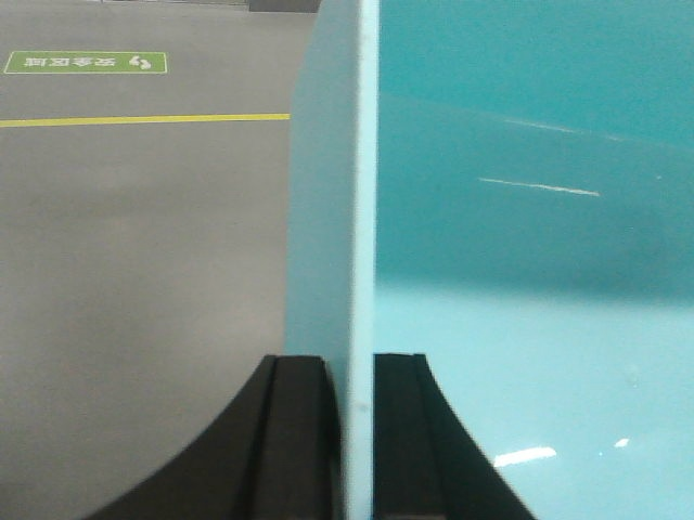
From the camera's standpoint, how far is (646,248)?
0.825 feet

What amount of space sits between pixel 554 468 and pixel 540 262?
3.19 inches

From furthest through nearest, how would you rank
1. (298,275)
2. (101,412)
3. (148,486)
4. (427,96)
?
1. (101,412)
2. (427,96)
3. (298,275)
4. (148,486)

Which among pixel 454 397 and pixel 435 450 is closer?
pixel 435 450

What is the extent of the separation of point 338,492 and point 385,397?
0.017 metres

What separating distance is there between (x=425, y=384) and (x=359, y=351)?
0.014 meters

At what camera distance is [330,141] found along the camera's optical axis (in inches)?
4.48

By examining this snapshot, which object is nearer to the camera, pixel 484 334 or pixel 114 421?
pixel 484 334

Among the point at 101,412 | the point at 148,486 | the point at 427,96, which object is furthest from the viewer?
the point at 101,412

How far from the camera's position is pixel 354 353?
0.094 meters

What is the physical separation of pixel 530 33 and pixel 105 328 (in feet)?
4.233

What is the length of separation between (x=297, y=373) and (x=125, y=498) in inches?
1.57

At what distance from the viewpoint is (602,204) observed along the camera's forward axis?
24.3 cm

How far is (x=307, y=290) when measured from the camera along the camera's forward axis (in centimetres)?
13.6

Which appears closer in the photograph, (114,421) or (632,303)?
(632,303)

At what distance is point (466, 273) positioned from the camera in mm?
225

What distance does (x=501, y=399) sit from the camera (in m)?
0.207

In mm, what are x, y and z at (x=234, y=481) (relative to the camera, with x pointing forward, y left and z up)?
(71, 13, -32)

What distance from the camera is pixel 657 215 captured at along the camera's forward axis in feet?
0.837

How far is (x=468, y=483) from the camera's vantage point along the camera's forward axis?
74 millimetres

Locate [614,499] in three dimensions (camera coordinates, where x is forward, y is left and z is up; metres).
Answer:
(0.204, -0.106, -0.100)

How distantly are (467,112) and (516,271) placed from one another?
0.073m

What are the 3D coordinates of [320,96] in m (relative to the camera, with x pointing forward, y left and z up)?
(0.141, 0.004, 0.037)
